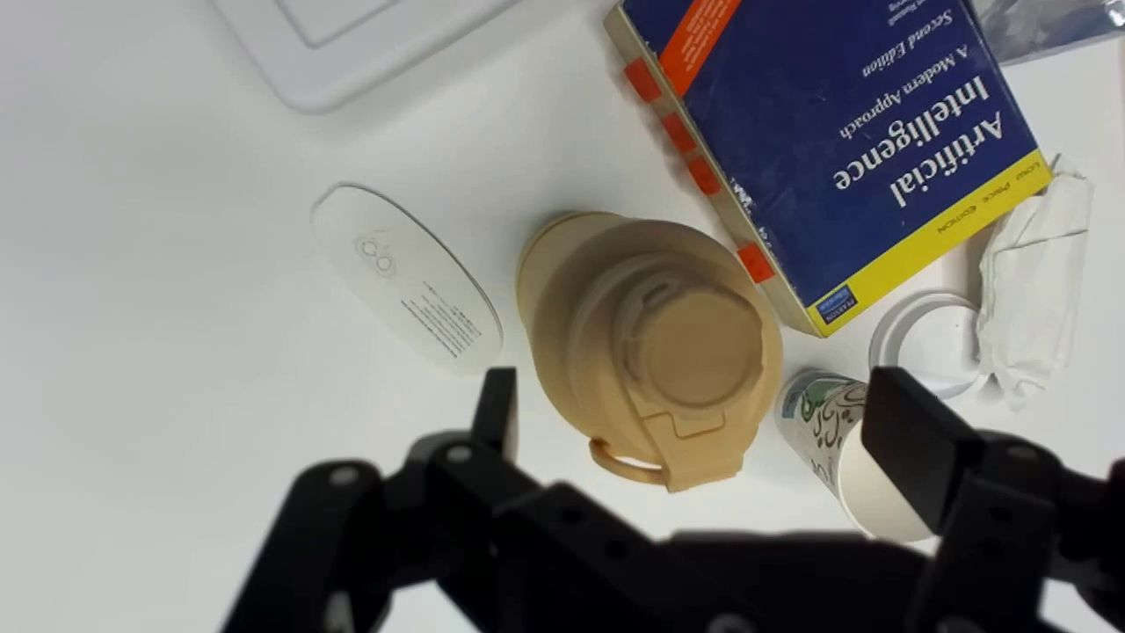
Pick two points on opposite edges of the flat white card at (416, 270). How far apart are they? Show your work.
Physical size ~ 6.5 cm
Endpoints: (374, 313), (443, 244)
Size in pixels = sqrt((443 - 374)**2 + (313 - 244)**2) = 98 px
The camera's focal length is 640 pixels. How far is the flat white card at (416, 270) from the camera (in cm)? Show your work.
Depth = focal length * physical size / size in pixels = 640 * 6.5 / 98 = 42.4 cm
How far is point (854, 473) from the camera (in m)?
0.358
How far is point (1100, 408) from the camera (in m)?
0.497
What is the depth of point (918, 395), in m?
0.139
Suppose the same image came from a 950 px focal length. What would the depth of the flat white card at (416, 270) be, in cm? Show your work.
Depth = focal length * physical size / size in pixels = 950 * 6.5 / 98 = 63.0 cm
